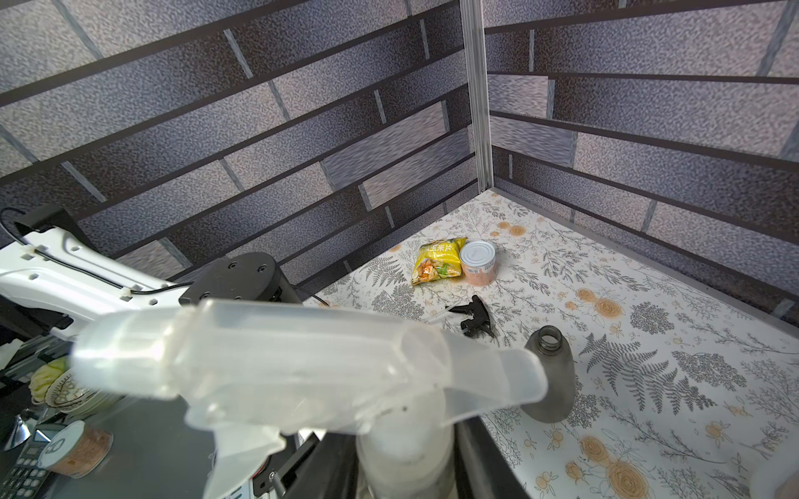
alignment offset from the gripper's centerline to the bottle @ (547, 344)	169 mm right, 151 mm down
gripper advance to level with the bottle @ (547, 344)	190 mm
